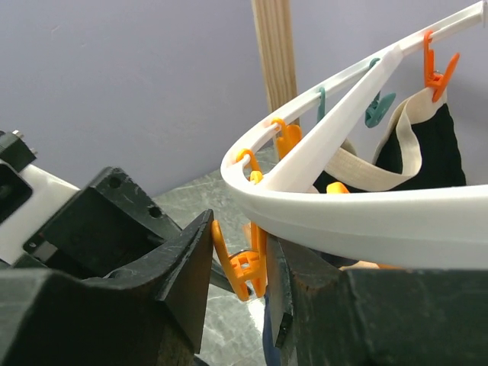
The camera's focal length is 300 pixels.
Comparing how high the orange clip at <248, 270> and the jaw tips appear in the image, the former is lower.
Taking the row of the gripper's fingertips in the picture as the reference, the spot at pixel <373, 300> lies below it.
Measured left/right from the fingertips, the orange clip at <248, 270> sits 5 millimeters to the right.
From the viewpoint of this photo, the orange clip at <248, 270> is 145 millimeters away.
